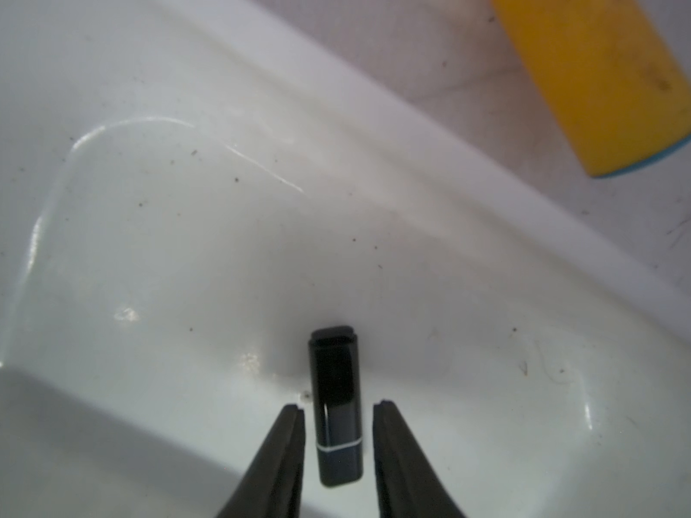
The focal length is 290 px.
Teleop here, how wide is the black drive so I can set the jaws? -> about 0.017 meters
If I drew a straight line from the black drive at (333,372) to the yellow block at (595,81), how long would it be? -> about 0.107 meters
Compute the depth of the yellow block in camera coordinates. -> about 0.074 meters
What's the distance from my viewpoint to the black drive? -> about 0.101 meters
Okay, and how long is the black drive? -> about 0.057 meters
